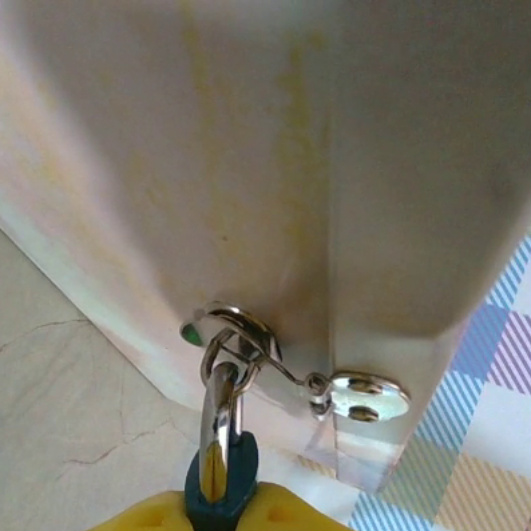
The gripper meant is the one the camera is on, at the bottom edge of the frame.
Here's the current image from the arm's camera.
| horizontal and vertical gripper correction for the shackle at pixel [222, 395] | 0.0 inches to the right and 1.1 inches up |
| the shackle at pixel [222, 395] depth (from camera) | 3.1 inches |
